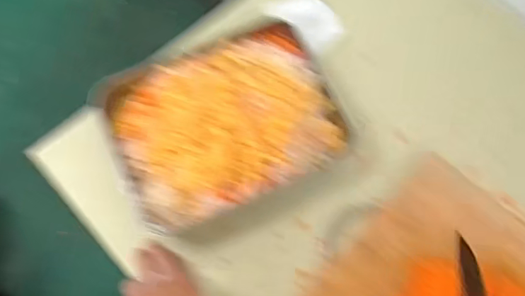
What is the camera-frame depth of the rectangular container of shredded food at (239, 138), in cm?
58.5
